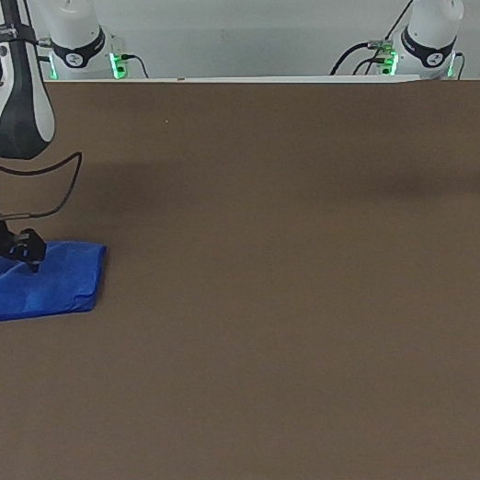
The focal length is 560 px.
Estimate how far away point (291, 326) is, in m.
0.917
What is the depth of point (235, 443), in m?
0.814
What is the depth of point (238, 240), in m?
1.012
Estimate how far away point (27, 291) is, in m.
0.938
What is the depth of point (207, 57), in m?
1.984
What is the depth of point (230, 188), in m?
1.079
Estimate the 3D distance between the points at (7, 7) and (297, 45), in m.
1.345
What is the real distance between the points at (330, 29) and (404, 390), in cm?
135.7
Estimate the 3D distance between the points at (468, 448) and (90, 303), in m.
0.616
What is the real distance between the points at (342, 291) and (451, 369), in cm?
20.7
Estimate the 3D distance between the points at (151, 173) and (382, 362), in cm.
54.7
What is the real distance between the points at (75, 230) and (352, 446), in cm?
58.8
